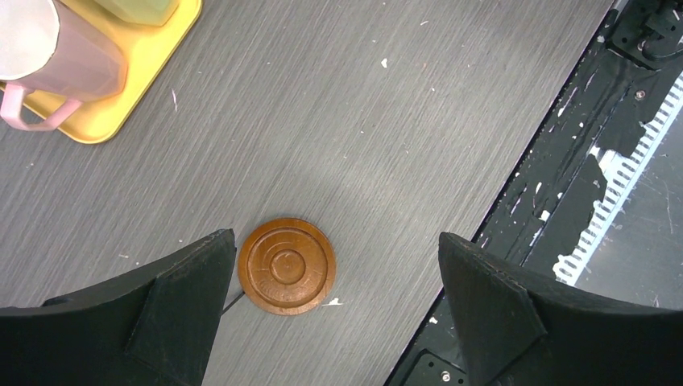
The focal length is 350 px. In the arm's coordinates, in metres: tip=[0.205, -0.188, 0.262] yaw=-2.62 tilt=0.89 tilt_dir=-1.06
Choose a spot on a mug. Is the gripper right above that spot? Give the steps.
Mug: at (72, 64)
Where the gripper would land: (336, 215)
Offset right in the picture ≈ -0.229 m
Offset up in the picture ≈ 0.134 m
Picture right, in the arm's axes = (cos(yaw), sin(yaw)) = (cos(-2.62), sin(-2.62)) = (-0.867, -0.498)
Picture up, in the arm's axes = (-sin(yaw), cos(yaw)) = (0.498, -0.867)
Move = offset right * picture right + offset up * picture up = -0.229 * (-0.867, -0.498) + 0.134 * (0.498, -0.867) = (0.265, -0.002) m
Goal = tip + move = (0.205, -0.188) + (0.265, -0.002) = (0.470, -0.190) m
Length of the move = sqrt(0.265^2 + (-0.002)^2) = 0.265 m
Lined up (within 0.02 m)? 0.265 >= 0.02, so no
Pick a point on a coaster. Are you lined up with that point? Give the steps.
Coaster: at (287, 265)
Where the gripper would land: (336, 215)
Offset right in the picture ≈ -0.055 m
Offset up in the picture ≈ -0.057 m
Picture right, in the arm's axes = (cos(yaw), sin(yaw)) = (cos(-2.62), sin(-2.62)) = (-0.867, -0.498)
Picture up, in the arm's axes = (-sin(yaw), cos(yaw)) = (0.498, -0.867)
Move = offset right * picture right + offset up * picture up = -0.055 * (-0.867, -0.498) + (-0.057) * (0.498, -0.867) = (0.019, 0.077) m
Goal = tip + move = (0.205, -0.188) + (0.019, 0.077) = (0.224, -0.111) m
Length of the move = sqrt(0.019^2 + 0.077^2) = 0.079 m
Lined up (within 0.02 m)? 0.079 >= 0.02, so no
